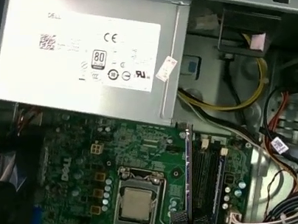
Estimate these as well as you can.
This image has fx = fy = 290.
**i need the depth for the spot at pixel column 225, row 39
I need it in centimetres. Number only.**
20.6

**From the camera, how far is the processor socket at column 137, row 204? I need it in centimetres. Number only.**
32.0

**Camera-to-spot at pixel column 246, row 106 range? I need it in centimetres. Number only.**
28.9

